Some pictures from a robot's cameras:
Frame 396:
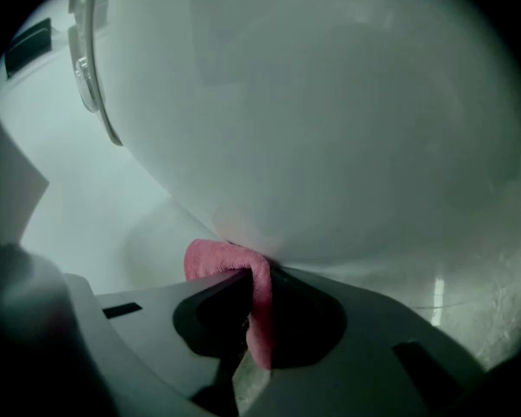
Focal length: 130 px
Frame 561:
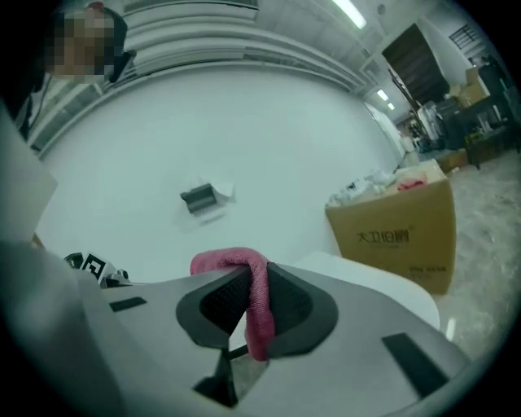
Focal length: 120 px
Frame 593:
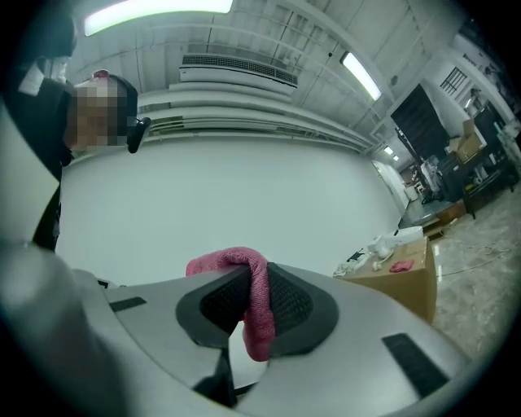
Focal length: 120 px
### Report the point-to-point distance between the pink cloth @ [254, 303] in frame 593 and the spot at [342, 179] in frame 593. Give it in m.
2.211 m.

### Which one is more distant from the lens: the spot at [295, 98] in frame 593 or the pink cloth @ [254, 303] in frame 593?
The spot at [295, 98] in frame 593.

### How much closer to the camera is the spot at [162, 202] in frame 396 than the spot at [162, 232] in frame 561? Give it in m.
0.370 m.

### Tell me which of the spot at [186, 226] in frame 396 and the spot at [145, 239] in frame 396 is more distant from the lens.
The spot at [186, 226] in frame 396.

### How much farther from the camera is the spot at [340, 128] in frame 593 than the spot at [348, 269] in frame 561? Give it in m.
1.271 m.

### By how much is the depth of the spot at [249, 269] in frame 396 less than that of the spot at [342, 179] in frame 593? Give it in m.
1.681 m.

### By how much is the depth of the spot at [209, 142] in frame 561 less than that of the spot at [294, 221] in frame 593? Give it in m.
0.408 m.

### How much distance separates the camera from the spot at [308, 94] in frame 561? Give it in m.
1.251 m.

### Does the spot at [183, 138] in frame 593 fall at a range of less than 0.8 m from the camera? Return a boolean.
False

